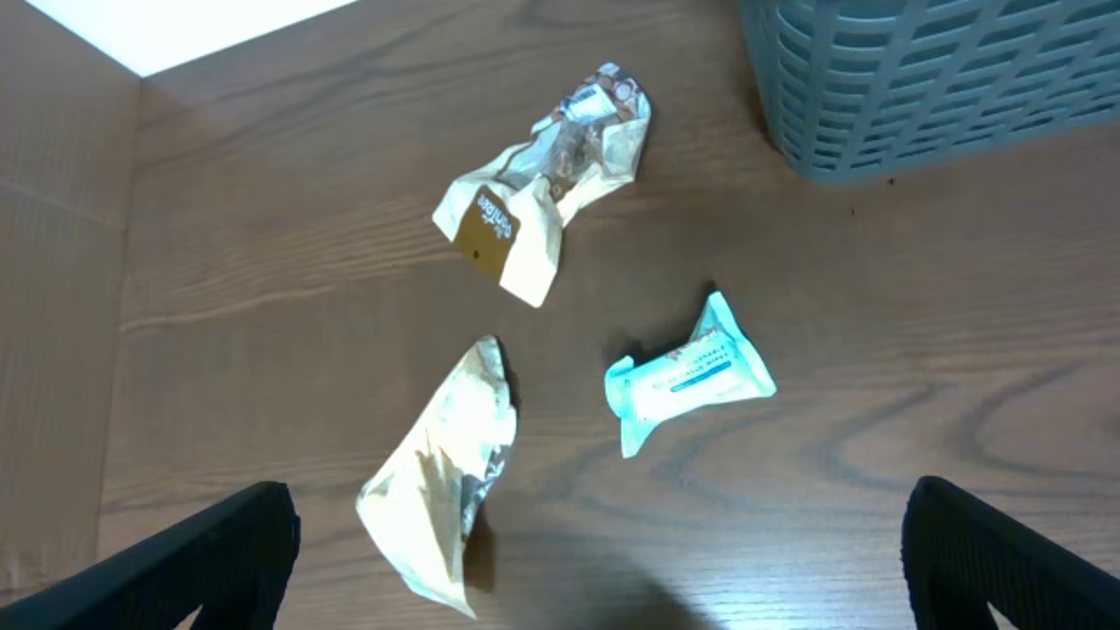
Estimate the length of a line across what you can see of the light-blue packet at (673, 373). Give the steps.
True size ≈ 11.4 cm
Endpoints: (609, 402), (747, 341)
Size in the image = √((747 - 609)² + (402 - 341)²) = 151 px
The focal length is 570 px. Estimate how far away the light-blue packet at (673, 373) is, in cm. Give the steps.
Depth = focal length × true size / size in the image = 570 × 11.4 / 151 = 43.0 cm
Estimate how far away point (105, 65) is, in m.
0.684
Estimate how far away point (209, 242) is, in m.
0.629
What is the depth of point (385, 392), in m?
0.525
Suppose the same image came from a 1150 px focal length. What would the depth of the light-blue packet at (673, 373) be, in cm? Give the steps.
Depth = focal length × true size / size in the image = 1150 × 11.4 / 151 = 86.8 cm
